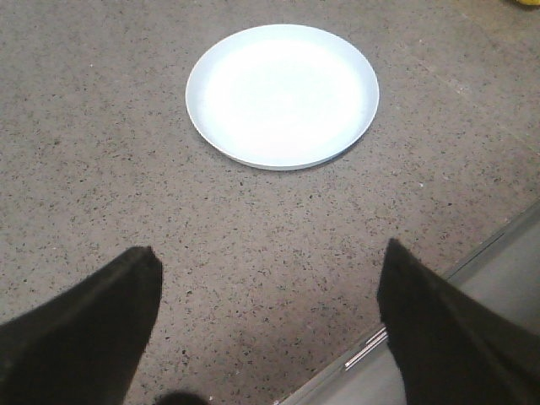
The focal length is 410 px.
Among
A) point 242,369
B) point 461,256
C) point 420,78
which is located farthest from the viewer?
point 420,78

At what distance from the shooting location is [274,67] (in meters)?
0.432

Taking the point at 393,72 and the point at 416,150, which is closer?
the point at 416,150

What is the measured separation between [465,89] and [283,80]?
0.182 m

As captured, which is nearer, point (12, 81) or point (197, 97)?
point (197, 97)

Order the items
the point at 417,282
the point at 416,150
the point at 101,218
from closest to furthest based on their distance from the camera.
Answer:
the point at 417,282 → the point at 101,218 → the point at 416,150

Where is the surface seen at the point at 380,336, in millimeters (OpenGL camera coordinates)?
(77, -107, -292)

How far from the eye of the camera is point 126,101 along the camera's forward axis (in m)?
0.419

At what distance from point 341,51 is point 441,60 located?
107 mm

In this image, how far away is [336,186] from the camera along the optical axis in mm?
358

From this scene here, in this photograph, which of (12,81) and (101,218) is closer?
(101,218)

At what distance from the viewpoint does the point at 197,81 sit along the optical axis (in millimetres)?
407

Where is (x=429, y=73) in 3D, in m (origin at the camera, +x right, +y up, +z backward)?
(0.163, 0.113, -0.428)

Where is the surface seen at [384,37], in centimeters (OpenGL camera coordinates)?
(12.5, 16.1, -45.9)

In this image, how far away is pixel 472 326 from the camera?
0.077 metres

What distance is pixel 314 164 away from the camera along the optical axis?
359 millimetres

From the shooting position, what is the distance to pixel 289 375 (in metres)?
0.280

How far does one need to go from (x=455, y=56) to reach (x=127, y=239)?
1.225ft

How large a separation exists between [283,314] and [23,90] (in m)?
0.351

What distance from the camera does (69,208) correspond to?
35.3 centimetres

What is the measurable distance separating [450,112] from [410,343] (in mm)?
348

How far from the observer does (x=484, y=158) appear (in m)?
0.370
